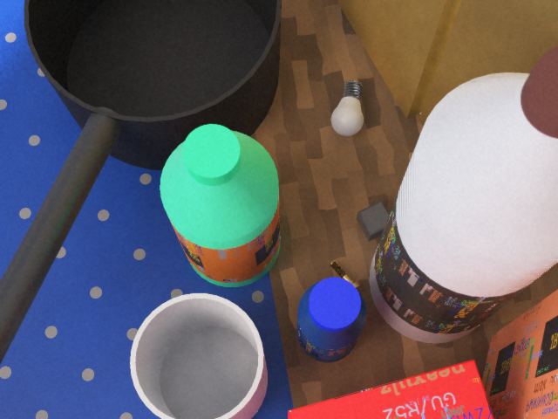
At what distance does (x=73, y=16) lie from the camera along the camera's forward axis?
0.63 metres

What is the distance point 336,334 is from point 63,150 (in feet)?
0.86

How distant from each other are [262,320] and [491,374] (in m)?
0.16

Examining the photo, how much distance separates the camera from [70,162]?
513mm

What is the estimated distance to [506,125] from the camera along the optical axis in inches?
12.67

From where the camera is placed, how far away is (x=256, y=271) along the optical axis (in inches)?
22.42

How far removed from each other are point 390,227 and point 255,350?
15.8 centimetres

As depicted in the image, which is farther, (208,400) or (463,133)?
(208,400)

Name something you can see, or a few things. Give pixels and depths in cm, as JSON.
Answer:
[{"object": "block", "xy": [373, 220], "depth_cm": 58.5}, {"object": "bottle", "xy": [223, 204], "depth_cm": 46.0}]

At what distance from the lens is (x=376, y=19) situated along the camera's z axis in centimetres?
59.2

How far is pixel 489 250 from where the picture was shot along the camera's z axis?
35.7 cm

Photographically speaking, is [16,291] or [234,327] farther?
[234,327]

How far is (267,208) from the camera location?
1.571ft

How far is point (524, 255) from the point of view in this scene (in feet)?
1.16

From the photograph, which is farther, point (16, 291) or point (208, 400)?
point (208, 400)

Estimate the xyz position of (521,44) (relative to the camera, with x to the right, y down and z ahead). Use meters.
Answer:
(0.134, -0.091, 0.464)

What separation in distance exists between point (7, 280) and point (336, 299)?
7.39 inches

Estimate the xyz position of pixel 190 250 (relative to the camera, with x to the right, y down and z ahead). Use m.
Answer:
(-0.055, 0.026, 0.524)
